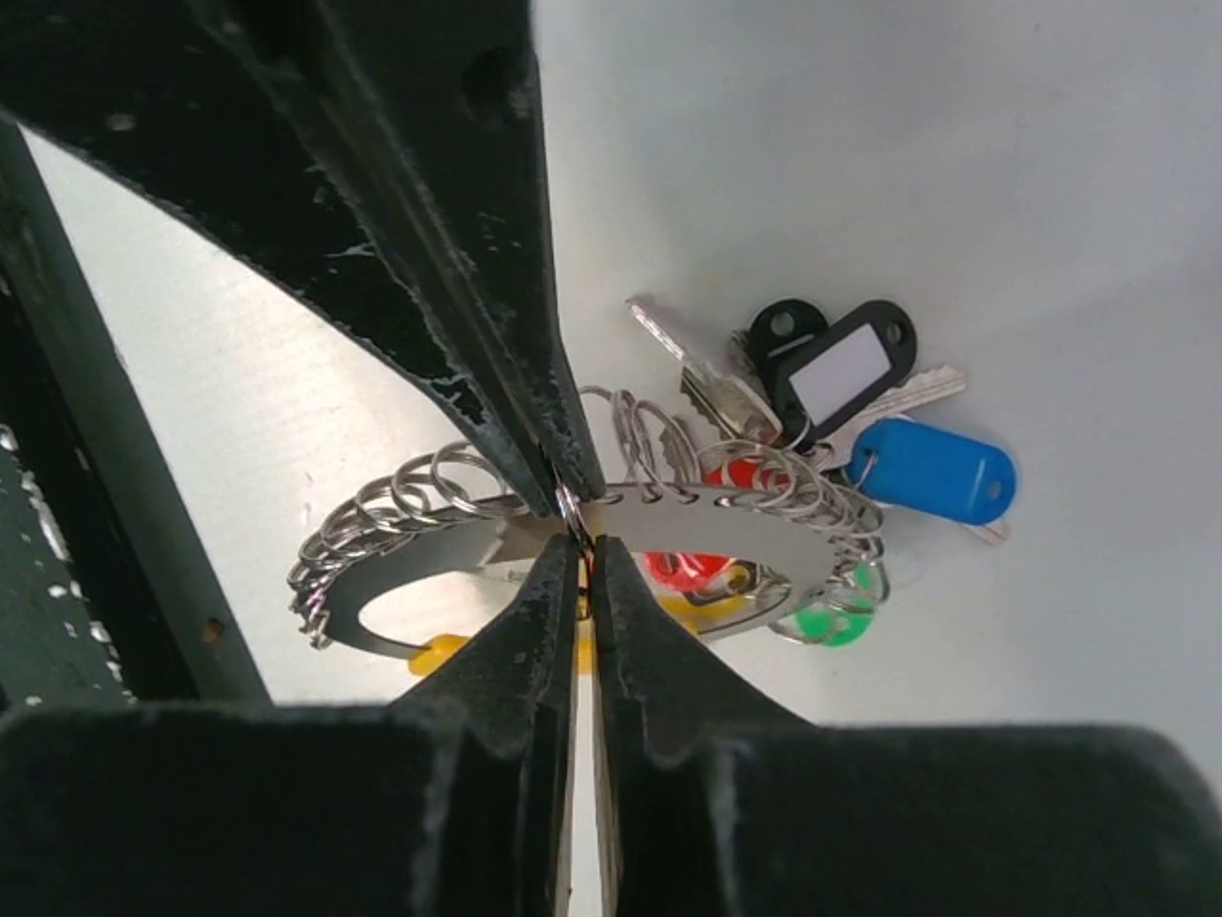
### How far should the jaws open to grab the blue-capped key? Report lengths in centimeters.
2.1

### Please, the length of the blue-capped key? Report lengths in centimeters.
4.5

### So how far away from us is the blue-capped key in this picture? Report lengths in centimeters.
21.4

